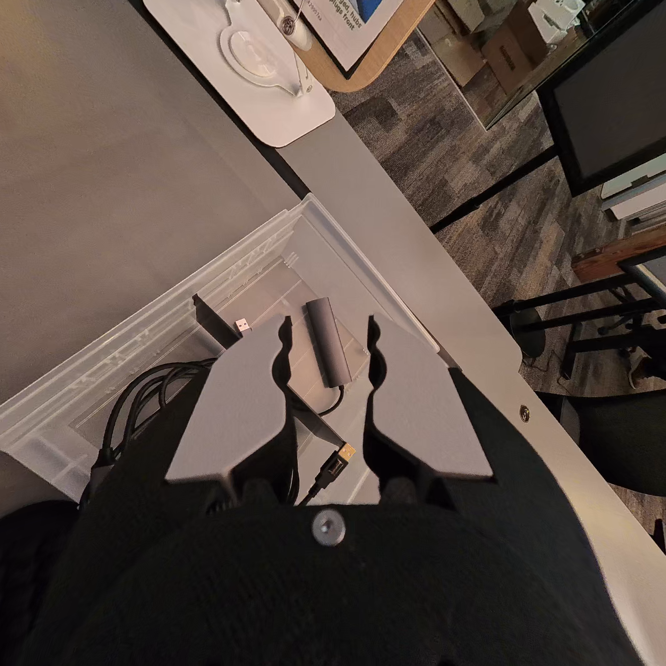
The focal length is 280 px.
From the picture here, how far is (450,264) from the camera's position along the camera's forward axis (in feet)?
1.667

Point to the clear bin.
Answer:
(108, 360)

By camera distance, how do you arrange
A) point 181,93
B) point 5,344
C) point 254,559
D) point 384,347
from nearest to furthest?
point 254,559 < point 384,347 < point 5,344 < point 181,93

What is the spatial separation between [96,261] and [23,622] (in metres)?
0.274

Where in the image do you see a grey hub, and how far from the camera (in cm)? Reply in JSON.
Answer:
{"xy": [327, 346], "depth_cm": 34.1}

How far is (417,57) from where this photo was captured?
6.269 ft

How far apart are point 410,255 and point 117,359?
41.4 cm

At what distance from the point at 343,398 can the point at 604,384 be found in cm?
289.8

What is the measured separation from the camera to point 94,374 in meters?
0.196

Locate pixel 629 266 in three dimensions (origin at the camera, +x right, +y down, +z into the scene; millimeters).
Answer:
(537, -120, 507)

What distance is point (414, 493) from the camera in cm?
5.9

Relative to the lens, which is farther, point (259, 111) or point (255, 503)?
point (259, 111)

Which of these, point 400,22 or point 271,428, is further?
point 400,22

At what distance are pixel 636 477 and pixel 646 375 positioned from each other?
2.253 m

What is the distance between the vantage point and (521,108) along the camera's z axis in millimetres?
2569

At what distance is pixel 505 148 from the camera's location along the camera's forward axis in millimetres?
2252

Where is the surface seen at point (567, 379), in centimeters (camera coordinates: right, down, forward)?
(161.5, 31.9, 192.3)

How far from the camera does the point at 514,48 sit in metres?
2.242

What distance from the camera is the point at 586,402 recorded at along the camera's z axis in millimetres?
847

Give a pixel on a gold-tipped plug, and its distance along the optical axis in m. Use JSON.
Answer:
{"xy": [344, 454], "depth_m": 0.253}

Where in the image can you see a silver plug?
[243, 326]
